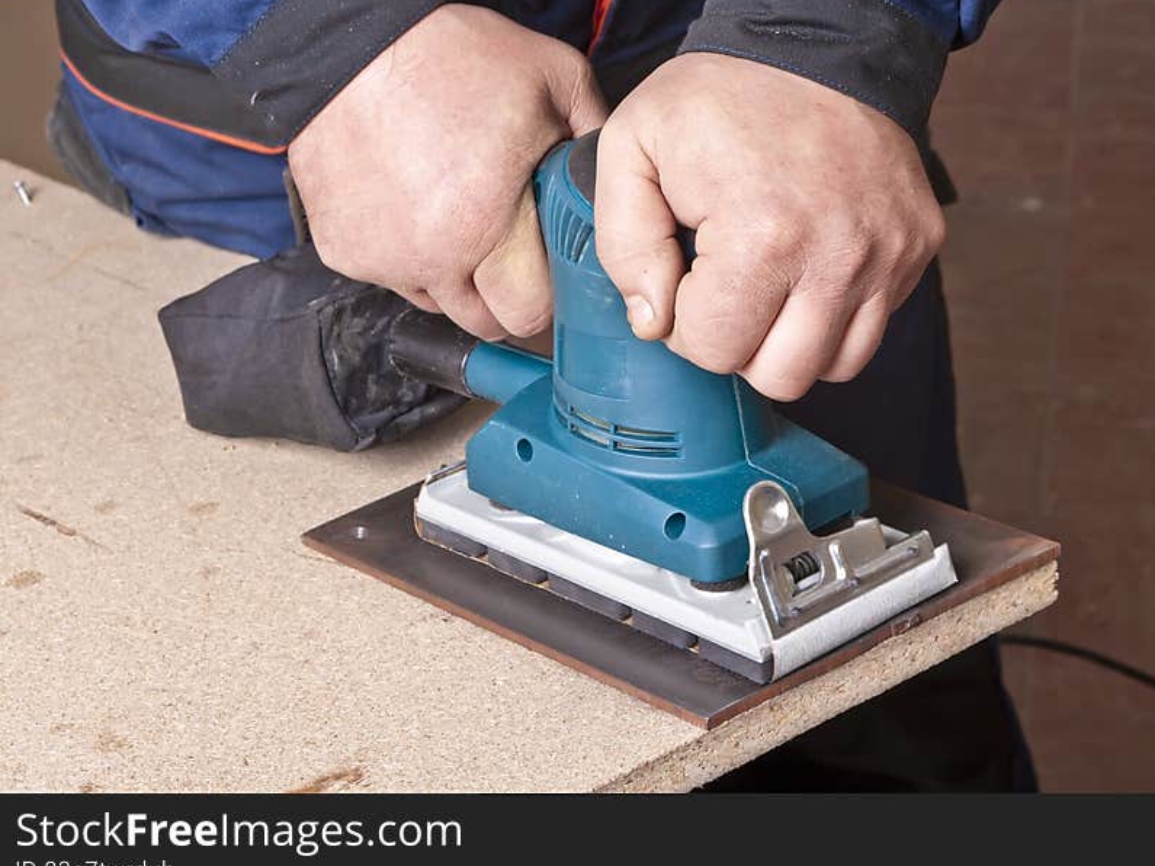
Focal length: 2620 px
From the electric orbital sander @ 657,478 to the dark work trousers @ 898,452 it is 320 millimeters.
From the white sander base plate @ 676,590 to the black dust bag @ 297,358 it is 177 millimeters.
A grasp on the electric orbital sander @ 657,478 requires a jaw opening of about 80 millimeters.
